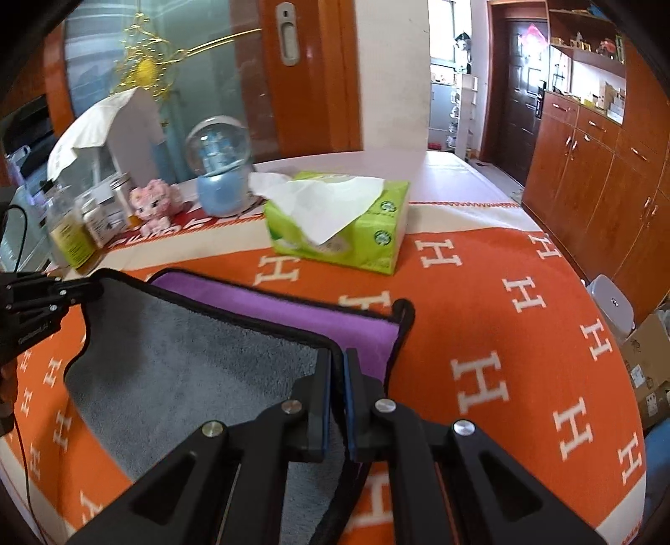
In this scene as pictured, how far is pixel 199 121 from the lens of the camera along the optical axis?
0.465 meters

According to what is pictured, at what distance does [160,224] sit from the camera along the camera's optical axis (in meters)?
0.355

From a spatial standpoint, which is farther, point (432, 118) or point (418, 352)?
point (432, 118)

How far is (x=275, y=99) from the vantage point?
17.27 inches

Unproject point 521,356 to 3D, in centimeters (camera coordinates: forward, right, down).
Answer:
(17.3, 16.0, 5.8)

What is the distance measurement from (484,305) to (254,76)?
0.606m

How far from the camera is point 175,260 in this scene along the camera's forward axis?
0.295 meters

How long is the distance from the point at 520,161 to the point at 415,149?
245.7cm

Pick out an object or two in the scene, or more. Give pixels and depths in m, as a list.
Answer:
- tissue box [339,222]: 0.206 m

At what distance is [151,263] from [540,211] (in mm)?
2157

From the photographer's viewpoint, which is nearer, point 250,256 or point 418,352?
point 418,352

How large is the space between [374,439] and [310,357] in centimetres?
7.8

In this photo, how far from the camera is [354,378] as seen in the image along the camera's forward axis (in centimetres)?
8.6

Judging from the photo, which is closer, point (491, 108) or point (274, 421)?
point (274, 421)

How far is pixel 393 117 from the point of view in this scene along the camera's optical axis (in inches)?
18.34

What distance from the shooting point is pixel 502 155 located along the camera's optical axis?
7.214 ft

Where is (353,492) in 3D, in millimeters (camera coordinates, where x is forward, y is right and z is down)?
(103, 9, 108)

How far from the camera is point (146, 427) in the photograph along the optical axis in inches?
4.52
